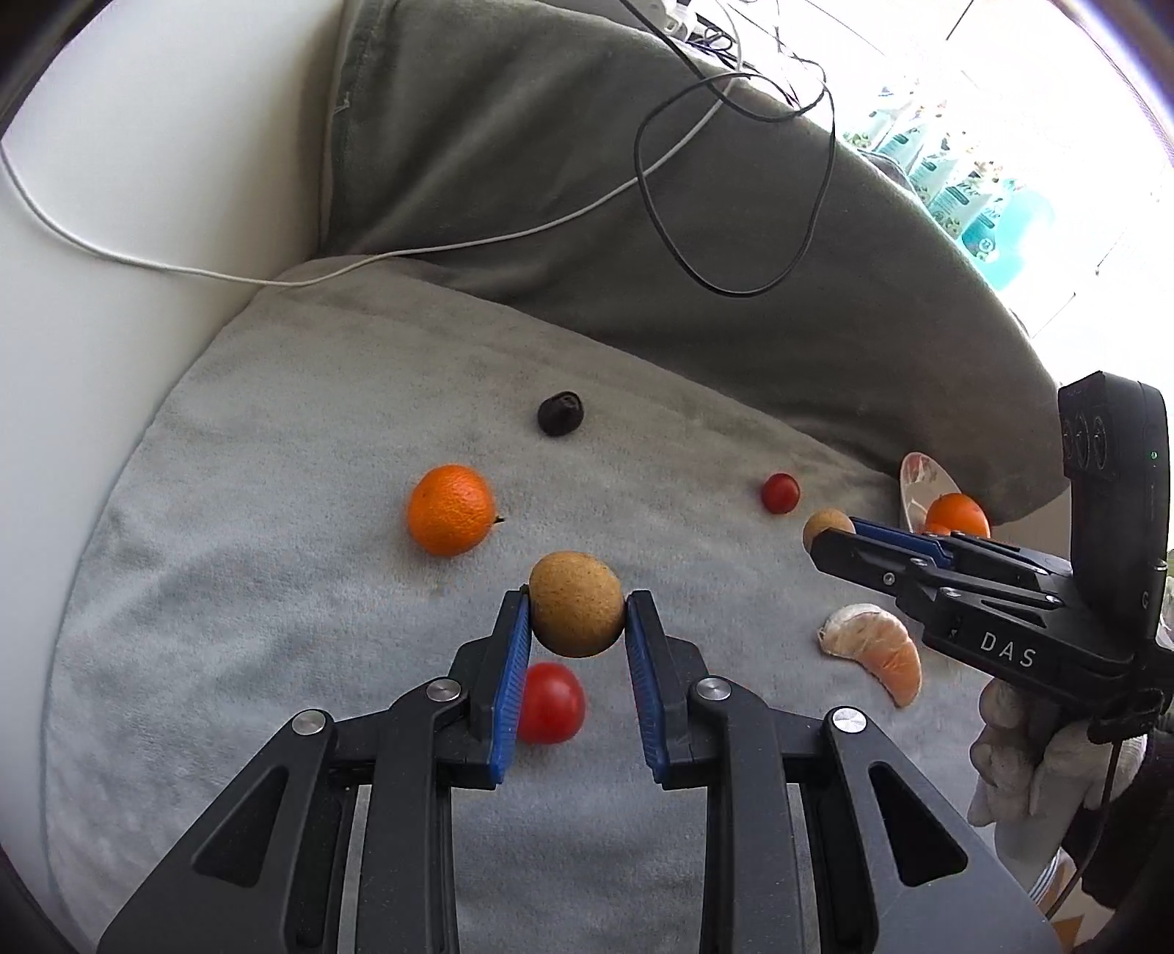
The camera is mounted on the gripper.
Query: Is the whole orange mandarin located at column 450, row 508 on the right-hand or left-hand side of the peeled mandarin segment located at column 877, row 652 in this picture?
Result: Left.
Query: Which side of the image would the smaller red tomato located at column 780, row 492 move toward on its way to the glossy red tomato located at column 552, row 703, the left or the right?
Result: Left.
Query: Against the round tan-brown speckled fruit located at column 577, row 604 as a reference, what is the depth of the smaller red tomato located at column 780, row 492 relative to the camera? Answer farther or closer.
Result: Farther.
Query: For a robot that picked up the peeled mandarin segment located at column 877, row 652, which way would it carry it to reach the round tan-brown speckled fruit located at column 577, row 604, left or right in the frame?
Result: Left.
Query: To bring the smaller red tomato located at column 780, row 492 over to the peeled mandarin segment located at column 877, row 652, does the robot need to move it down or up in the image?
Result: Down.
